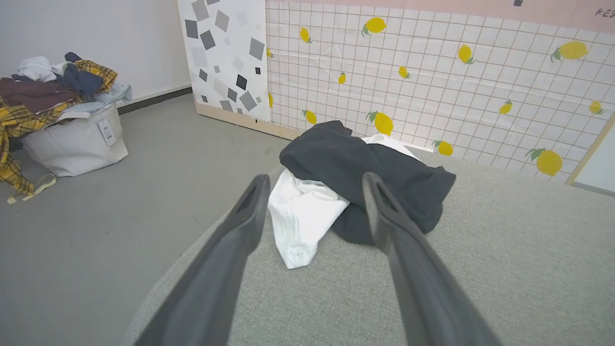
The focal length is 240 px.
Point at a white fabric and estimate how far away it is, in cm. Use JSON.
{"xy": [306, 204], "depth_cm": 28.0}
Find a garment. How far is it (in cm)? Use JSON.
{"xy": [327, 156], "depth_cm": 30.9}
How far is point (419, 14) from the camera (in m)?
0.78
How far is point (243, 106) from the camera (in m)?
1.31
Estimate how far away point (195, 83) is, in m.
1.38
